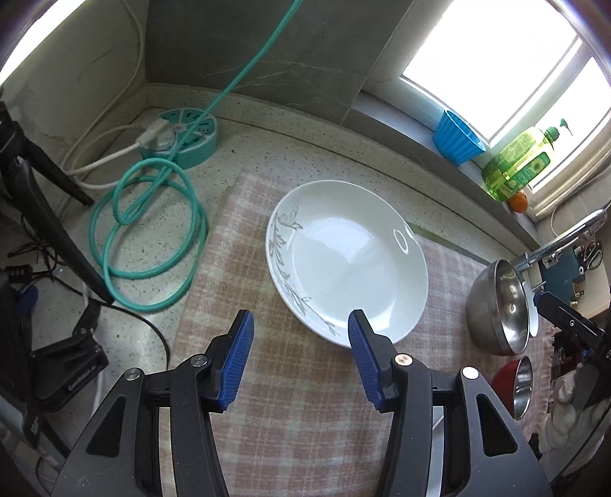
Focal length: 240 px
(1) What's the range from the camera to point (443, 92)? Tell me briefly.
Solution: The depth is 34.2 cm.
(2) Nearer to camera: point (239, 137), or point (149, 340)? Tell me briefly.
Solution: Going with point (149, 340).
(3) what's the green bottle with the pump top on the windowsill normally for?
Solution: It looks like a dish soap bottle, normally used to dispense liquid for washing up.
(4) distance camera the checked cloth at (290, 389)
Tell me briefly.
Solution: 17.4 cm.
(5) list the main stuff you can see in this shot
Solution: A white dish with a leaf pattern, a checked cloth, a coiled teal cable with a round power strip, metal bowls, a green pump bottle, a blue cup-like container, a tap and black gripper arms with blue tips.
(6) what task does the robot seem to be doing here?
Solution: It looks like it's handling dishes on a kitchen counter, perhaps about to pick one up or having just put one down, but a single frame can't confirm which.
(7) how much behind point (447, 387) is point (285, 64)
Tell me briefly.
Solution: Point (285, 64) sits 19.0 cm further back.
